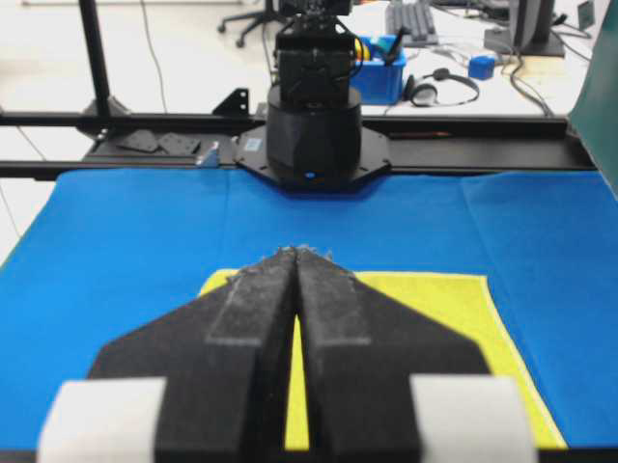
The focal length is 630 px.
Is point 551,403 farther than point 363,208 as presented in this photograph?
No

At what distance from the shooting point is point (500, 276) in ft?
2.054

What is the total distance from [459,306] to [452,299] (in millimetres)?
10

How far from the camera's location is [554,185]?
31.24 inches

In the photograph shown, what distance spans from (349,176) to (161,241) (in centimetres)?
22.9

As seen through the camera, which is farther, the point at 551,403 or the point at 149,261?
the point at 149,261

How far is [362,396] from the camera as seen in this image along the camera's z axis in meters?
0.071

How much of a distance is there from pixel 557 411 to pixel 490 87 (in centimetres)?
92.6

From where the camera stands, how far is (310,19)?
2.058ft

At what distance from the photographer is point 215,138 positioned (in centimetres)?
86.9

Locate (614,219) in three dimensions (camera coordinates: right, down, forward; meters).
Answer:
(0.359, -0.024, 0.728)

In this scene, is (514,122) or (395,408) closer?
(395,408)

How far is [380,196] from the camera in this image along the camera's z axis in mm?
751

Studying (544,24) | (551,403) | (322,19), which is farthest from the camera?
(544,24)

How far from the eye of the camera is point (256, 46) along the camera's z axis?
3.127 metres

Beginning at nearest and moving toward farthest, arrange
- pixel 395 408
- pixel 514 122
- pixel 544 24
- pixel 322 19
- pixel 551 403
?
1. pixel 395 408
2. pixel 551 403
3. pixel 322 19
4. pixel 514 122
5. pixel 544 24

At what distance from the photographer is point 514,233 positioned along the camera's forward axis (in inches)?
27.40

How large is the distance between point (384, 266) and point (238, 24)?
10.122 ft

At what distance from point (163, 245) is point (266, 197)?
145 millimetres

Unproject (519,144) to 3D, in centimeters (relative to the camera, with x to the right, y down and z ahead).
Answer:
(29.7, -13.3, 86.8)

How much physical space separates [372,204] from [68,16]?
132.34 inches

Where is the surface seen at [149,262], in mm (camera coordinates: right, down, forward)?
(-157, 23, 633)

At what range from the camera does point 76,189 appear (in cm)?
75.0
